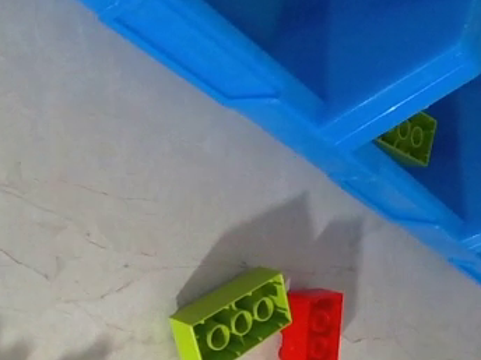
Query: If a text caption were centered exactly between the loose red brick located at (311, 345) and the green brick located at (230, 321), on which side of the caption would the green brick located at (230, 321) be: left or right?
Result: Left
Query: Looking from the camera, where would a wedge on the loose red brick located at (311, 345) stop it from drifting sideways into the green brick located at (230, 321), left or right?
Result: Left
